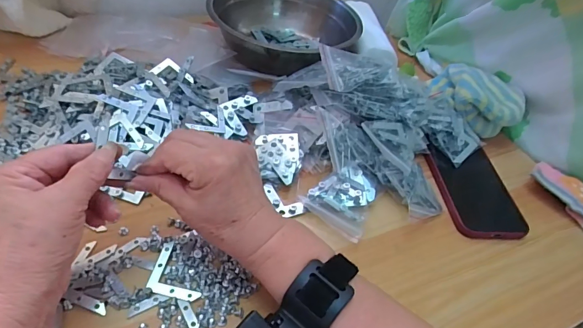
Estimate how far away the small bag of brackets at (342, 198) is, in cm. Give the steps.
Opposite edges: (299, 197), (358, 241)
Actual size ≈ 7.2 cm
Size in pixels = √((358 - 299)² + (241 - 197)²) = 74 px
Focal length ≈ 380 px
Distance from the camera = focal length · actual size / size in pixels = 380 · 7.2 / 74 = 37.0 cm
